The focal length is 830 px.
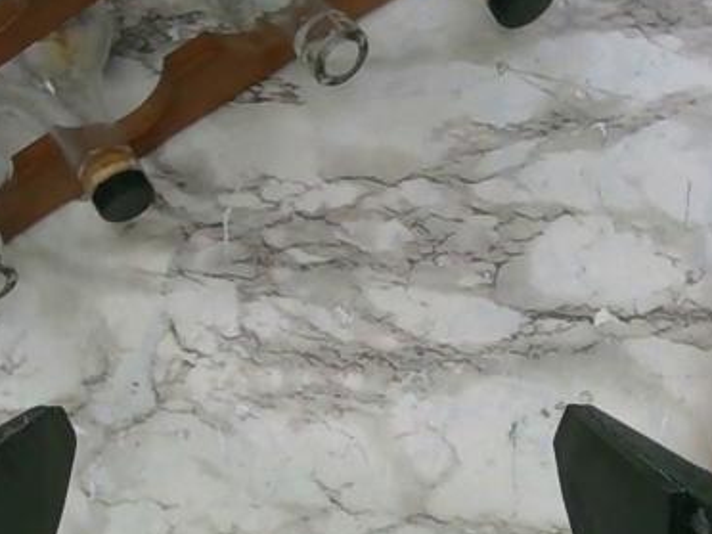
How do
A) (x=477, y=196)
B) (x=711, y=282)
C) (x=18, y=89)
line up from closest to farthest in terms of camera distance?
(x=711, y=282), (x=477, y=196), (x=18, y=89)

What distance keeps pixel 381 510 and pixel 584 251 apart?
152mm

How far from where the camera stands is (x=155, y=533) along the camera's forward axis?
0.405 m

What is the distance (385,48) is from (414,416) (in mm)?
190

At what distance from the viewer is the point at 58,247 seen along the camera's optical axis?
459 millimetres

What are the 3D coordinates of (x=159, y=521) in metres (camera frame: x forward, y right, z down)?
(0.406, -0.098, 0.127)

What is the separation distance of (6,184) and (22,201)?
13mm

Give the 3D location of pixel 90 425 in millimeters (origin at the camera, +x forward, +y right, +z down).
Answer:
(428, -139, 83)

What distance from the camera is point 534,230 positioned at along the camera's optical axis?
394 mm

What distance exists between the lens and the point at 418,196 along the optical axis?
16.26 inches

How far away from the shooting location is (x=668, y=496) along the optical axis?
3.87 inches

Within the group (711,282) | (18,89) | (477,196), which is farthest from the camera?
(18,89)

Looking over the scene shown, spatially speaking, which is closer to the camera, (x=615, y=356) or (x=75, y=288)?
(x=615, y=356)

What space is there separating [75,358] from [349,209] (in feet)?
0.548

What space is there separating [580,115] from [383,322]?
0.447 feet

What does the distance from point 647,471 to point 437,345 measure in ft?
0.937

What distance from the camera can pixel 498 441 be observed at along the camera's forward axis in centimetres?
37.5

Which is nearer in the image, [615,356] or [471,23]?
[615,356]

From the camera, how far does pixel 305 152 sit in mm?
434

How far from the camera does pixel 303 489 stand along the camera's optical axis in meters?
0.392

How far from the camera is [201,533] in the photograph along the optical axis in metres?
0.399

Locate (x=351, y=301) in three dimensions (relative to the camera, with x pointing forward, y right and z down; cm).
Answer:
(40.9, -0.3, 1.7)

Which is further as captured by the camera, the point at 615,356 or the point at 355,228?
the point at 355,228
